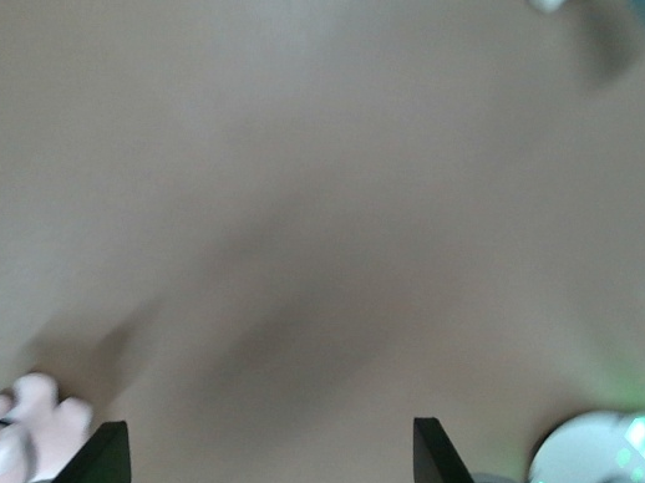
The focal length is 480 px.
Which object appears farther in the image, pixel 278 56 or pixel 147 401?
pixel 147 401

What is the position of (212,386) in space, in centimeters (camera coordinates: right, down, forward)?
(-13.6, 17.8, 58.2)

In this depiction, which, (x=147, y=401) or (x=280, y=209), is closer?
(x=280, y=209)

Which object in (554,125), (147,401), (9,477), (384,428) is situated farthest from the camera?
(384,428)

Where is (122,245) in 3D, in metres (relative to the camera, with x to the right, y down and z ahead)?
(-0.218, 0.005, 0.515)

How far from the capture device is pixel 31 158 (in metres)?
0.477

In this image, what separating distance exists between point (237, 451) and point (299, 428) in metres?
0.088

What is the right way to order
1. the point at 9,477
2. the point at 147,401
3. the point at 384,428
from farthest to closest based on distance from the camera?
the point at 384,428 > the point at 147,401 > the point at 9,477

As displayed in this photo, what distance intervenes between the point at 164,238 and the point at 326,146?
20.0 cm

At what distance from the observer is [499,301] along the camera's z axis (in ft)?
1.903

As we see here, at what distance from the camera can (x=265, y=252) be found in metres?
0.532

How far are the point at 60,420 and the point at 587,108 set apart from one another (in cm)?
67.3

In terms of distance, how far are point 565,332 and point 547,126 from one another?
25.9 cm

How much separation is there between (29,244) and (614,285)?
0.674 m

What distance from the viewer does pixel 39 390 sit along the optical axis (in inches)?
20.85

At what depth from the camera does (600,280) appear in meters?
0.583

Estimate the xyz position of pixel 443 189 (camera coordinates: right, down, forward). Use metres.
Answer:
(0.131, -0.056, 0.528)

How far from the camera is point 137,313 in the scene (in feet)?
1.780

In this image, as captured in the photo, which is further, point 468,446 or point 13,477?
point 468,446

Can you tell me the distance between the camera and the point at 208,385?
581 millimetres

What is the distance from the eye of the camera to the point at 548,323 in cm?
59.6

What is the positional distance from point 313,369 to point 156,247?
0.776 ft

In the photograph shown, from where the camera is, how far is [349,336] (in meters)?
0.577
